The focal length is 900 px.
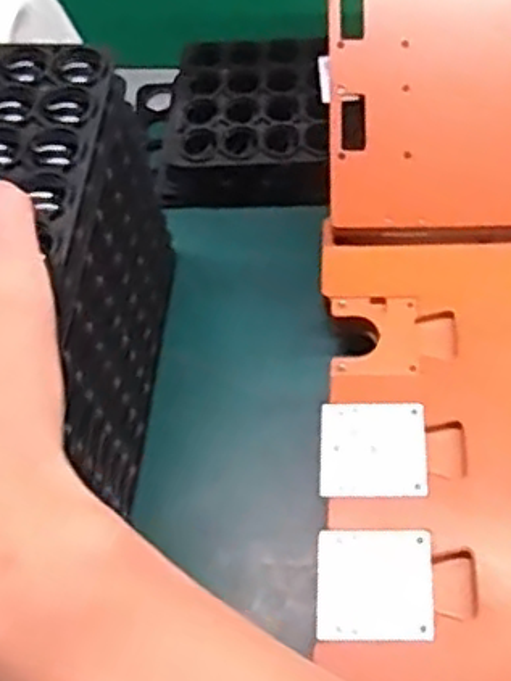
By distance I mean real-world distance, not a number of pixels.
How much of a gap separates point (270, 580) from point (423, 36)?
28.4 centimetres

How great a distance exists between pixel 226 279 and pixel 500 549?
20.8 cm

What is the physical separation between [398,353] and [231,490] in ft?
0.35

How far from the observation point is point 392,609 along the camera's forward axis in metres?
0.38

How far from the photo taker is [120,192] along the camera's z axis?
413mm

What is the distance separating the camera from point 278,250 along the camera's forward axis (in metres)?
0.50

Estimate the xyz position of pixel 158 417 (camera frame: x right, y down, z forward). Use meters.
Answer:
(-0.049, 0.039, 0.473)

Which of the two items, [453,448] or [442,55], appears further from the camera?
[442,55]

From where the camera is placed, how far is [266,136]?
51.1 centimetres

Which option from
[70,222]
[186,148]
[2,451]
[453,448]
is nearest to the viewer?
[2,451]

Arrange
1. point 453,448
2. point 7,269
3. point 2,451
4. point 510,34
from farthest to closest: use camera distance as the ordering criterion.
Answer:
point 510,34
point 453,448
point 7,269
point 2,451

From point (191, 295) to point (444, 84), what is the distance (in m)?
0.18

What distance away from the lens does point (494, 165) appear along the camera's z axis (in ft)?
1.47

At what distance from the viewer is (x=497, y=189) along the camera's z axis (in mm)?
448

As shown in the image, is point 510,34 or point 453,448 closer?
point 453,448

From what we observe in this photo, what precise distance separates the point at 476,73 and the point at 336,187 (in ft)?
0.31

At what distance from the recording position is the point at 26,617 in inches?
9.18

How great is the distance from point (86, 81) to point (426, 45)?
0.604ft

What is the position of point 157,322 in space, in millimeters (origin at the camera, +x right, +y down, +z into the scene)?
(-52, -10, 486)

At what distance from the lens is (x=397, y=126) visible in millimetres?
455

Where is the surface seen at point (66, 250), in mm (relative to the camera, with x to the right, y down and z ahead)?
(-69, -34, 339)

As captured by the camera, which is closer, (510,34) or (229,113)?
(510,34)

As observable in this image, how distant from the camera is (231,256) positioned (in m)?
0.50
